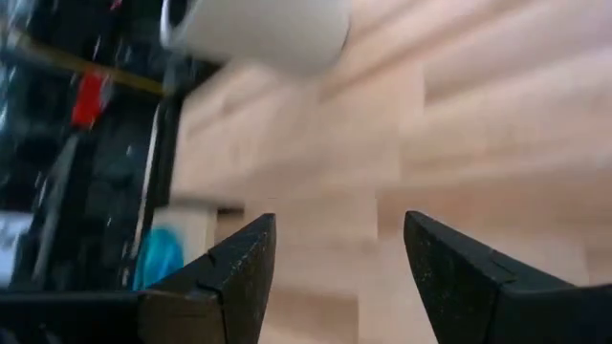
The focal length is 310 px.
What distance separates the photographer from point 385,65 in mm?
259

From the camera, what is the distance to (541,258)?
6.23 inches

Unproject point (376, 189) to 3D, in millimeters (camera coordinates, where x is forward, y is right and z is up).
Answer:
(243, 52, -13)

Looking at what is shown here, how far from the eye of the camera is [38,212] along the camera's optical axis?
79.4 centimetres

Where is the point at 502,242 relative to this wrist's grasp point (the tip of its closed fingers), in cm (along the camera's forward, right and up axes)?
(6.4, 9.8, -2.1)

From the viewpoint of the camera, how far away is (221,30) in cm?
23.1

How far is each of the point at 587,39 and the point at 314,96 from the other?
214 millimetres

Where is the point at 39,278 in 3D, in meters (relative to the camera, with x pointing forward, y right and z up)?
(0.667, -0.588, -0.230)

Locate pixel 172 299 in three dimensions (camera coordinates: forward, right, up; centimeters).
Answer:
(4.2, -1.9, -1.7)

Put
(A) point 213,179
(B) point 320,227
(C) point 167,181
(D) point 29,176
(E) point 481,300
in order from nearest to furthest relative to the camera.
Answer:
(E) point 481,300
(B) point 320,227
(A) point 213,179
(C) point 167,181
(D) point 29,176

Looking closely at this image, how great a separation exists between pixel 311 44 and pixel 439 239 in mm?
243

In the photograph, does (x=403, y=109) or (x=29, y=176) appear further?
(x=29, y=176)

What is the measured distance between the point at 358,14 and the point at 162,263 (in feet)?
1.219

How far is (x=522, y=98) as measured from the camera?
0.179 metres

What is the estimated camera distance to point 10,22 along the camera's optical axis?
174.2 cm

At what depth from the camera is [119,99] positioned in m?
2.239

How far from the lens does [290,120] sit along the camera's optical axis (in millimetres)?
344

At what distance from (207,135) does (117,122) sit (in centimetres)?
273.9

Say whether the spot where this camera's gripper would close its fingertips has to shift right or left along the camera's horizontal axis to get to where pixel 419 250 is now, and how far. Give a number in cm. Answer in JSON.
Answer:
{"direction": "right", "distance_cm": 2.2}

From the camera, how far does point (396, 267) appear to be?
0.217 metres

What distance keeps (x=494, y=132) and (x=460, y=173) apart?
0.031 metres

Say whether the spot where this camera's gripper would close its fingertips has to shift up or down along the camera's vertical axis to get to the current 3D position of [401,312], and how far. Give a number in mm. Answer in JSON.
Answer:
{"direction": "down", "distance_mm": 76}

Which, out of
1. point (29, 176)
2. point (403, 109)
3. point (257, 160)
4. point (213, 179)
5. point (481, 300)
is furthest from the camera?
point (29, 176)

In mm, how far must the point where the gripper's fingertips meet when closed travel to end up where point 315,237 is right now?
178

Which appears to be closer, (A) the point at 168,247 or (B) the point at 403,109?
(B) the point at 403,109

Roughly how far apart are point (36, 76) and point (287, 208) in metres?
3.203

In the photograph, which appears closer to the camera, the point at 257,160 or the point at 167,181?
the point at 257,160
